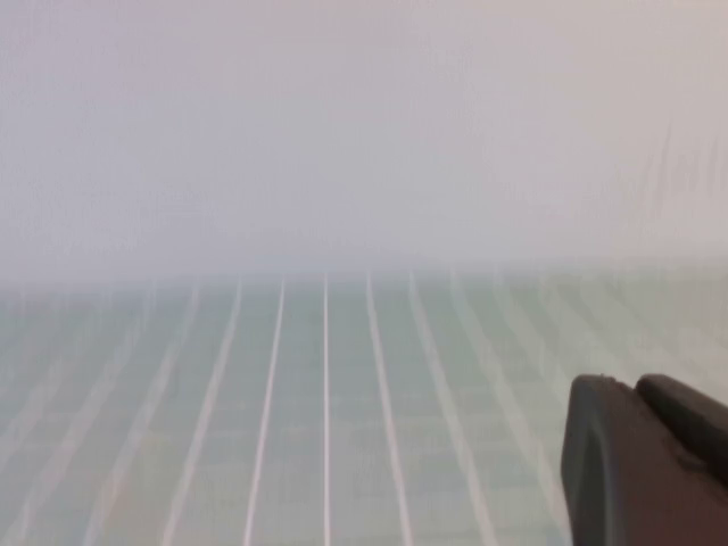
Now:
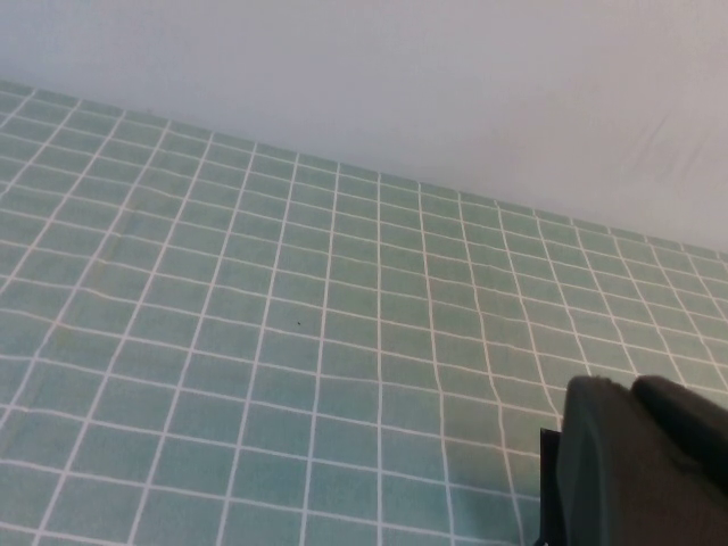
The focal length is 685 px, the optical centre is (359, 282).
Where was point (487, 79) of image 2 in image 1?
[477, 140]
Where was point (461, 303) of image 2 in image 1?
[523, 339]
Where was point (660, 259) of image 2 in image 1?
[715, 263]
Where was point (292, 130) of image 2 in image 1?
[308, 245]
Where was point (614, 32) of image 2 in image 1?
[581, 60]
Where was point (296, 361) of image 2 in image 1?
[363, 424]
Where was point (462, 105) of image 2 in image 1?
[461, 172]
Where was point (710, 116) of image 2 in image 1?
[705, 112]
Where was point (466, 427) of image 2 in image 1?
hidden
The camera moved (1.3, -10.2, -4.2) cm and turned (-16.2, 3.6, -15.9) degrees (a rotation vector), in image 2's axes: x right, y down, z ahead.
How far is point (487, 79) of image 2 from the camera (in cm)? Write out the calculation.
In image 1: (477, 140)
Lens distortion: small
With the camera's turn undone = (477, 140) rotated by (16.2, -3.6, 15.9) degrees = (508, -38)
Shift in y = -38 - 79 = -117 px
Pixels from centre = -38 - 282 = -320 px
Depth = (focal length * move down - pixels from centre * move ahead) / shift = (685 * (-10.2) - (-320) * (-4.2)) / (-117) = (-6987 - 1344) / (-117) = -8331 / (-117) = 71.2 cm
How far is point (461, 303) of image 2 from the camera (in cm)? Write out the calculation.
In image 1: (523, 339)
Lens distortion: small
With the camera's turn undone = (523, 339) rotated by (16.2, -3.6, 15.9) degrees = (485, 183)
Shift in y = 183 - 303 = -120 px
Pixels from centre = 183 - 282 = -99 px
Depth = (focal length * move down - pixels from centre * move ahead) / shift = (685 * (-10.2) - (-99) * (-4.2)) / (-120) = (-6987 - 415.8) / (-120) = -7402.8 / (-120) = 61.7 cm
